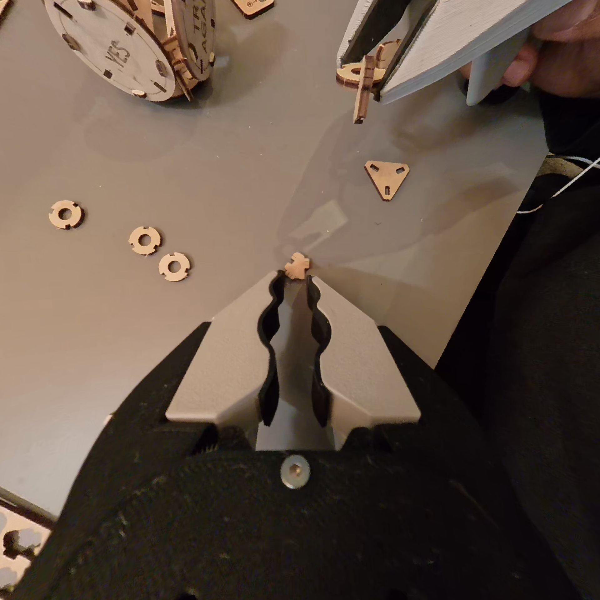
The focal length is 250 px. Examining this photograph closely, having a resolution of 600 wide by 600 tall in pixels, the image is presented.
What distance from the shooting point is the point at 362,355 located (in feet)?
0.268

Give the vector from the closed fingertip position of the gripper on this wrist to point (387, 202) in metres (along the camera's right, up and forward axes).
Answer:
(0.058, 0.050, 0.014)

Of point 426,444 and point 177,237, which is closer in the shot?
point 426,444

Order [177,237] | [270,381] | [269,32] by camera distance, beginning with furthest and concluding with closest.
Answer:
[269,32]
[177,237]
[270,381]

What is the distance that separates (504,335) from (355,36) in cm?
15.5

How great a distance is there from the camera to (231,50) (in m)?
0.172

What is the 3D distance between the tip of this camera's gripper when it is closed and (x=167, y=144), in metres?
0.120

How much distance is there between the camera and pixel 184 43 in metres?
0.124

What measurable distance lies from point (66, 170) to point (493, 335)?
0.894 feet

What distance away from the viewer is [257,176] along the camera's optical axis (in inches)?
6.40

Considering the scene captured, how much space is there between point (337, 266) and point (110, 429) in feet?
0.432

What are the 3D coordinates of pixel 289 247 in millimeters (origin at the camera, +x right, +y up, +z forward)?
(-6, 33, 159)

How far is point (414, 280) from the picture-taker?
16.2 centimetres

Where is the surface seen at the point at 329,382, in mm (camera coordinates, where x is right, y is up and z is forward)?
(8, -24, 73)

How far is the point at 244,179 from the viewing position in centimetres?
16.2

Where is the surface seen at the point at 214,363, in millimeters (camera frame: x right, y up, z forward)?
(-27, -20, 78)

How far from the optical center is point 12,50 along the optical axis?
16.0 cm

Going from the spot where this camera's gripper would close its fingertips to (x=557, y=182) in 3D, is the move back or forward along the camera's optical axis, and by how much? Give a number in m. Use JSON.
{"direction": "forward", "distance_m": 0.029}

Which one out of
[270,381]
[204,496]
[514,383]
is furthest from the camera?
[514,383]

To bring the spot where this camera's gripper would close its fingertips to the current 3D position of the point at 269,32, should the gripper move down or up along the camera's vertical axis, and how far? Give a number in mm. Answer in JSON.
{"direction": "up", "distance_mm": 173}

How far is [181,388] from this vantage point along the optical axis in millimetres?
71

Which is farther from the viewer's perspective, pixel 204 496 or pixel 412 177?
pixel 412 177

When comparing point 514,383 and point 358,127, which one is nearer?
point 514,383

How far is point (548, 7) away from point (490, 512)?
0.138m

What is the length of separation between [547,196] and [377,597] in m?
0.248

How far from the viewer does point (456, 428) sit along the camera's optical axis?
6.2 cm

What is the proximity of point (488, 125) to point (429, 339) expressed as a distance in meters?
0.160
